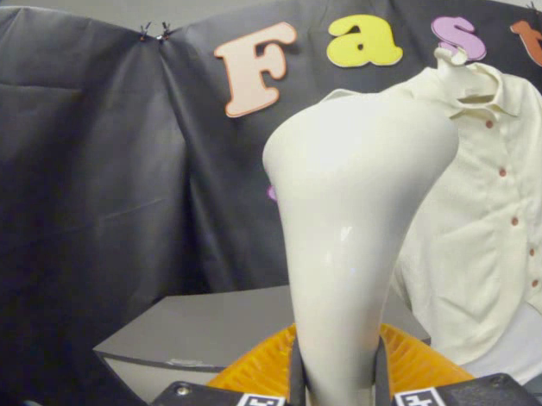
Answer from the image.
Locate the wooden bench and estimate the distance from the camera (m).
not found
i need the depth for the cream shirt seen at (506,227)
0.347 m
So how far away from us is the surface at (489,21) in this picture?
0.557 m
